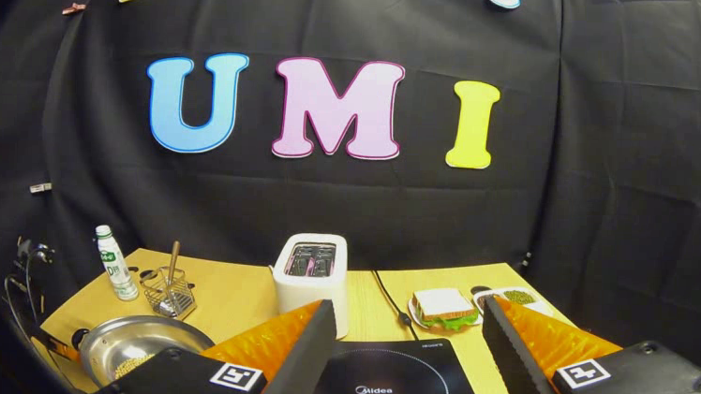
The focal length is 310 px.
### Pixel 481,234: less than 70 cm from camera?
no

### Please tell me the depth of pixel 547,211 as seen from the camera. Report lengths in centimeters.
Roughly 93.6 cm from the viewpoint.

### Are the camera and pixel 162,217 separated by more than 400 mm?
yes

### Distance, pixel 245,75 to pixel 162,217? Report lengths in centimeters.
Roughly 54.7 cm in a straight line.

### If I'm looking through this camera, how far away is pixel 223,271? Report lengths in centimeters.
77.4 cm or so.

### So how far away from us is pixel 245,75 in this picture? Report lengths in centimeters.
It's roughly 74.0 cm from the lens.

